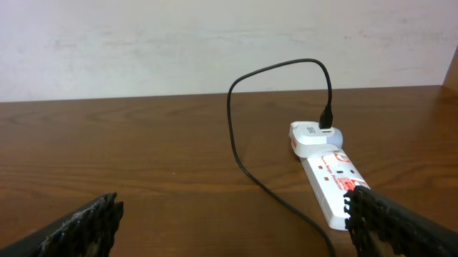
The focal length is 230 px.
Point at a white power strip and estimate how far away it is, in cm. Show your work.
Position in the image: (333, 174)
Opposite edges: (316, 196), (361, 176)
Size in pixels = √((361 − 316)² + (196 − 176)²) = 49 px
Physical size ≈ 6.1 cm
Depth = focal length × physical size ÷ size in pixels = 230 × 6.1 ÷ 49 = 28.6 cm
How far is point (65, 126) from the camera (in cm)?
50.6
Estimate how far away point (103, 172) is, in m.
0.368
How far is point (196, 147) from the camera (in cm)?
41.1
